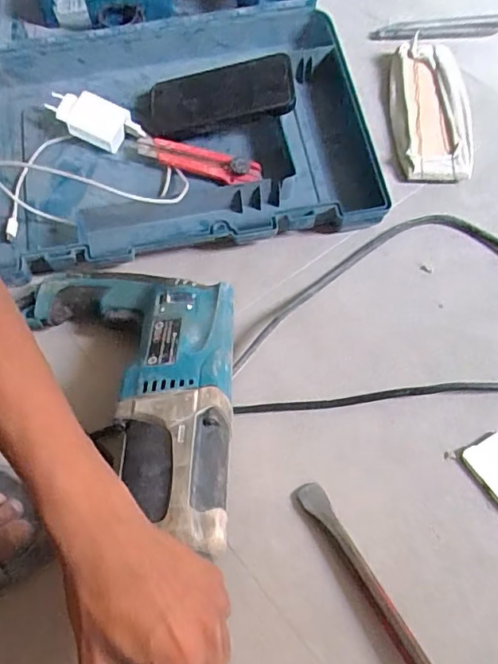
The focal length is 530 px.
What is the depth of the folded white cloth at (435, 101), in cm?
64.7
